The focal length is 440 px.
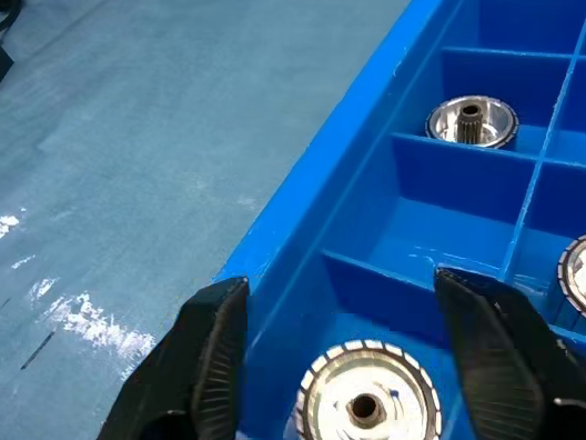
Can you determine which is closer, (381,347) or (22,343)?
(381,347)

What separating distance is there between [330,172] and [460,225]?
78 millimetres

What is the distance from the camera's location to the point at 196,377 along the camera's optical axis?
0.224 ft

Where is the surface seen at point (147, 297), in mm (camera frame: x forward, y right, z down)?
(257, -85, 45)

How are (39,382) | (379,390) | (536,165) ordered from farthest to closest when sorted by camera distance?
(39,382), (536,165), (379,390)

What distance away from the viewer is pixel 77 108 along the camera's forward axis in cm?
42.2

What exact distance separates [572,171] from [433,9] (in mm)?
91

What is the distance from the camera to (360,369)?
0.418 feet

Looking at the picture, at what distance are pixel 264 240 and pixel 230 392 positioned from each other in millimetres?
56

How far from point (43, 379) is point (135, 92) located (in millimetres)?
268

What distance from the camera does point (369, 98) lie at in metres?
0.162

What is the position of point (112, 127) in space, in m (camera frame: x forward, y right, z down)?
(0.385, -0.157, -0.081)

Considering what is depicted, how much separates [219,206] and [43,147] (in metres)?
0.207

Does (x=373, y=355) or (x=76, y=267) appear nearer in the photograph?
(x=373, y=355)

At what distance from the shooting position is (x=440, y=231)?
0.620 ft

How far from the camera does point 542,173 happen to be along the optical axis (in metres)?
0.156

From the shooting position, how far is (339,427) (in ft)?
0.391

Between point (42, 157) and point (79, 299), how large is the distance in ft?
0.580

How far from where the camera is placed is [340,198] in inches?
5.86

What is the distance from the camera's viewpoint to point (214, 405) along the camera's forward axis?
7.2cm

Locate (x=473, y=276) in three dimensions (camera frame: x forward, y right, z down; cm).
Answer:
(9.3, 3.9, 1.2)

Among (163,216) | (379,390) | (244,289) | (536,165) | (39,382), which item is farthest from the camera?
(163,216)
